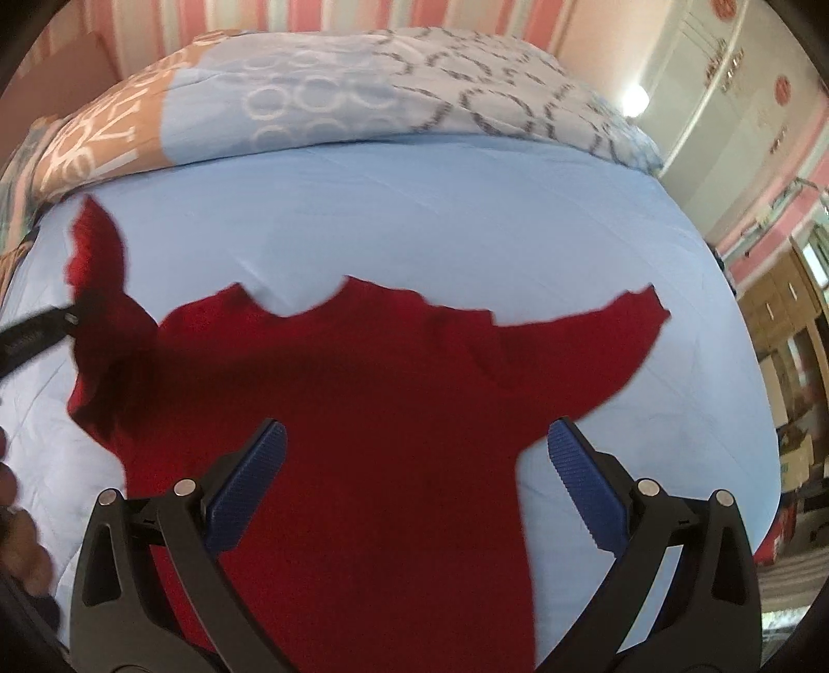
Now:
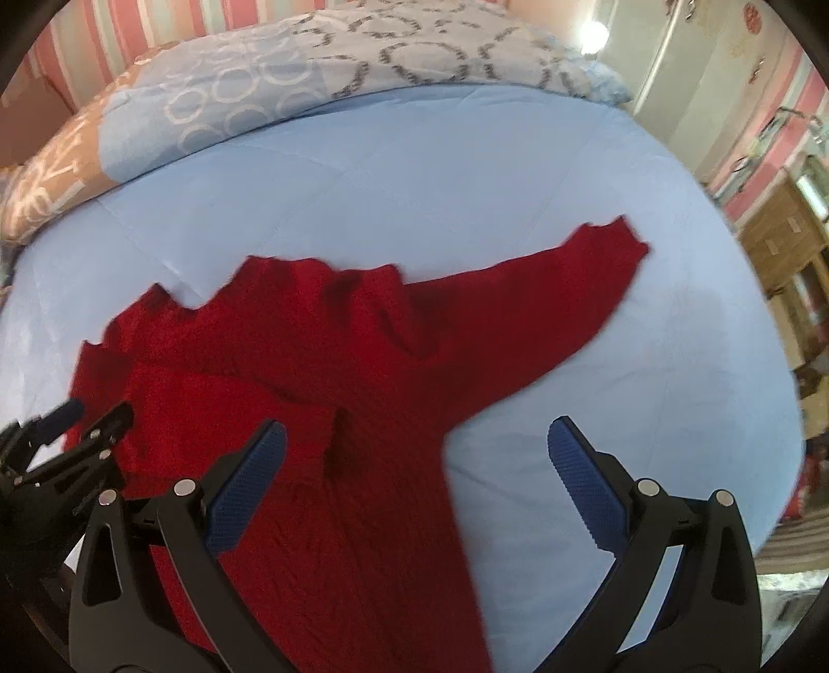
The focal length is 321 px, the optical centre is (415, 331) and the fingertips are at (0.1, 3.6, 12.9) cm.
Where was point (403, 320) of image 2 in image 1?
[491, 357]
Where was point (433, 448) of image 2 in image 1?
[509, 466]
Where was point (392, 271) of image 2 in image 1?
[487, 315]
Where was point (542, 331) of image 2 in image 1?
[590, 376]
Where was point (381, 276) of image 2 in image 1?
[475, 317]
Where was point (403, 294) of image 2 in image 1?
[493, 335]
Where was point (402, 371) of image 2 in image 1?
[490, 401]
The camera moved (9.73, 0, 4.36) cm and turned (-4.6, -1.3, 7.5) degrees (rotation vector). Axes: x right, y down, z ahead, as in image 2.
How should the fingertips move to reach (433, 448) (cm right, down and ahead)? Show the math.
Match in image 1: (509, 466)
Lens distortion: too large to triangulate
Estimated depth ≈ 23.6 cm
Right of the camera ≈ 1.4 cm
Down from the camera ≈ 9.0 cm
Offset = (right, down, depth) − fingertips = (1.4, 9.0, 23.6) − (0.1, 3.6, 12.9) = (1.3, 5.4, 10.7) cm
Is that point where the fingertips would close? no
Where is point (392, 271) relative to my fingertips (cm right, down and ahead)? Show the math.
Match in image 1: (487, 315)
Lens distortion: small
Corrected for the turn = (487, 315) rotated by (4.6, 1.3, -7.5) degrees = (491, 279)
Disparity in x = 491 − 392 = 99 px
Pixels from centre = 491 − 415 = 76 px
Depth = (focal length × move right − pixels from centre × move ahead) ÷ disparity = (321 × 9.73 − 76 × 4.36) ÷ 99 = (3123.33 − 331.36) ÷ 99 = 2791.97 ÷ 99 = 28.2 cm
Right of the camera = (x − centre x) × depth ÷ focal length = (392 − 415) × 28.2 ÷ 321 = -2.0 cm
Down from the camera = (y − centre y) × depth ÷ focal length = (271 − 331) × 28.2 ÷ 321 = -5.3 cm
Offset = (right, down, depth) − fingertips = (-2.0, -5.3, 28.2) − (0.1, 3.6, 12.9) = (-2.1, -8.9, 15.3) cm
Is that point where the fingertips would close? no
